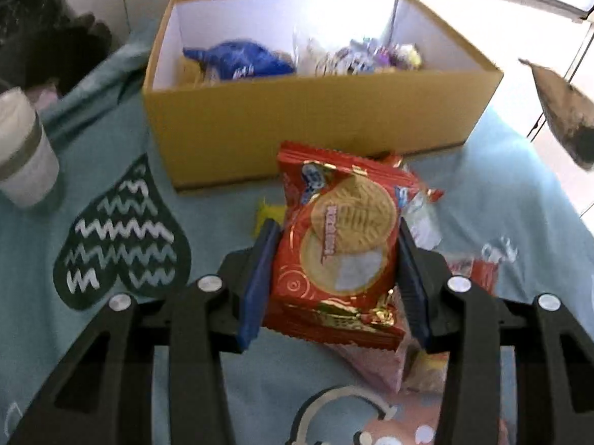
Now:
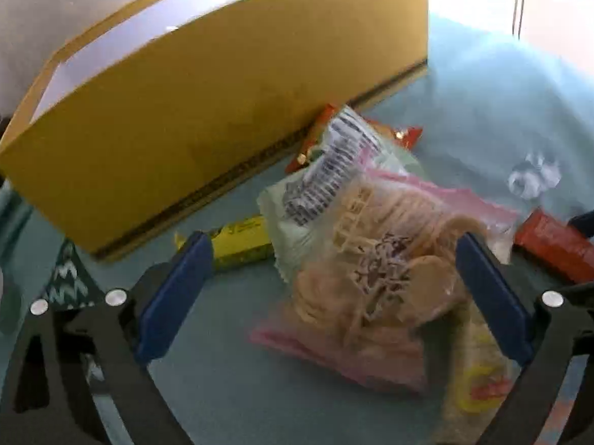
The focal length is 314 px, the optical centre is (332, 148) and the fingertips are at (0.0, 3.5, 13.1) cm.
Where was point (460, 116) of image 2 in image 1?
[469, 191]
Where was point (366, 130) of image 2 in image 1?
[411, 180]
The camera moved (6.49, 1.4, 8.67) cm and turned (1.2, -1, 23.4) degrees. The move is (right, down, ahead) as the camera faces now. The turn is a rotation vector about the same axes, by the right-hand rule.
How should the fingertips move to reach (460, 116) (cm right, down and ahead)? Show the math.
In image 1: (469, 191)
Lens distortion: too large to triangulate
Estimated depth ≈ 22.4 cm
Right of the camera ≈ 9.7 cm
Down from the camera ≈ -2.4 cm
Offset = (right, down, depth) - fingertips = (9.7, -2.4, 22.4) - (0.0, 3.5, 13.1) = (9.7, -5.9, 9.3) cm
Would the fingertips close on that exact spot? no
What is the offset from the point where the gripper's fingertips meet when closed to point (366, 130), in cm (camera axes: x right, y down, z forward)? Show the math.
In image 1: (411, 180)
Lens distortion: too large to triangulate
Estimated depth ≈ 16.2 cm
Right of the camera = (x - centre x) × depth / focal length = (366 - 332) × 16.2 / 314 = 1.8 cm
Down from the camera = (y - centre y) × depth / focal length = (130 - 148) × 16.2 / 314 = -0.9 cm
Offset = (right, down, depth) - fingertips = (1.8, -0.9, 16.2) - (0.0, 3.5, 13.1) = (1.8, -4.4, 3.1) cm
Would the fingertips close on that exact spot? no
